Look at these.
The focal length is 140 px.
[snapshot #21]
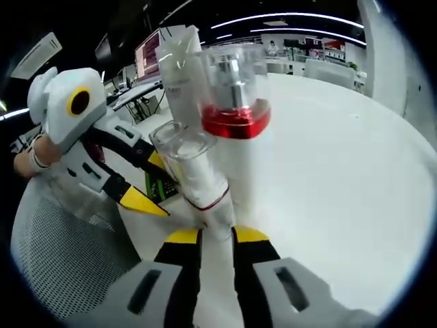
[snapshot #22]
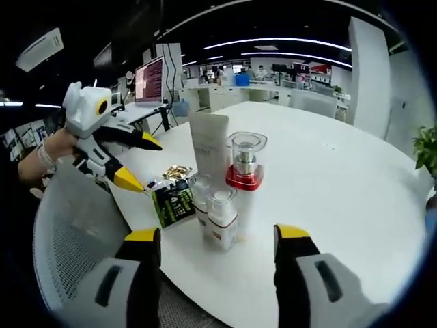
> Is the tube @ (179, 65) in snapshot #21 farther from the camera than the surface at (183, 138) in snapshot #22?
No.
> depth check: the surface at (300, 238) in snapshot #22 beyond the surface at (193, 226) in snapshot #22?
No.
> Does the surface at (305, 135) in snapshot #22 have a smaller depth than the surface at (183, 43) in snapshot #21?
No.
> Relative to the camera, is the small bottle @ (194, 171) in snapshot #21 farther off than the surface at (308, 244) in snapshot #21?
No.
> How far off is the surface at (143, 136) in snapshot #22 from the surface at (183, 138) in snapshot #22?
32.6 centimeters.
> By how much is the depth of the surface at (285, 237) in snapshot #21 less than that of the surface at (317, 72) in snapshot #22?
331.0 centimeters.
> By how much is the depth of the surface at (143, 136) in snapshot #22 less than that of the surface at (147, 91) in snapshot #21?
23.1 centimeters.
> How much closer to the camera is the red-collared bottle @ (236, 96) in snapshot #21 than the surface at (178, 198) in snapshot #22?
22.3 centimeters.
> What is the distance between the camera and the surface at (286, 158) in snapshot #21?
21.7 centimeters.
